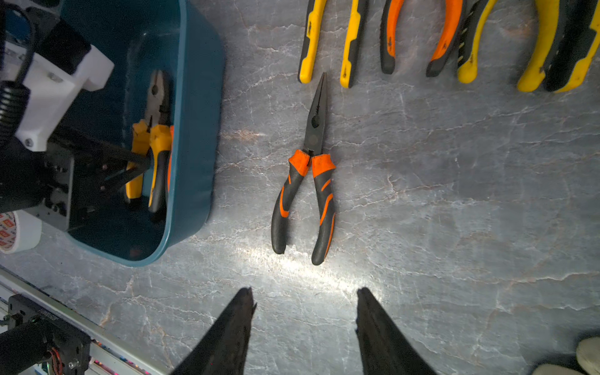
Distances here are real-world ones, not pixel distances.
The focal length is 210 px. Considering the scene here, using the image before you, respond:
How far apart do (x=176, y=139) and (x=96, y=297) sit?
1.025 feet

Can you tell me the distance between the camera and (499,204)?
0.165m

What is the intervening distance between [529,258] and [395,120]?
143 millimetres

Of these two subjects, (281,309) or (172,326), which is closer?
(281,309)

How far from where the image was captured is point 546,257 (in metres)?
0.158

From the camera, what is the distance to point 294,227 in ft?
0.708

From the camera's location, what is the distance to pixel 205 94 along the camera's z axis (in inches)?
7.77

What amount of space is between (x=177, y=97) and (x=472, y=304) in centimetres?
28.8

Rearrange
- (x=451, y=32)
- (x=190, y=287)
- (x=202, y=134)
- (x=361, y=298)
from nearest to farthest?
(x=361, y=298) < (x=451, y=32) < (x=202, y=134) < (x=190, y=287)

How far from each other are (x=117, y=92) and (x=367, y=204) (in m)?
0.315

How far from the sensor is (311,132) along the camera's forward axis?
0.192 metres

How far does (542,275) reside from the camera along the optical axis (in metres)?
0.159

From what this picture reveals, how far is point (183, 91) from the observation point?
0.553ft

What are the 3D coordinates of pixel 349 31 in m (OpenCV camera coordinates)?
(0.040, -0.118, 0.176)

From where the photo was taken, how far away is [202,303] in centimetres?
25.4

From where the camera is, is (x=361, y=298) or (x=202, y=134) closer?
(x=361, y=298)

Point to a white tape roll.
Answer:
(15, 231)

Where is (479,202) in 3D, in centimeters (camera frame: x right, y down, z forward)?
(14.3, 1.5, 16.9)
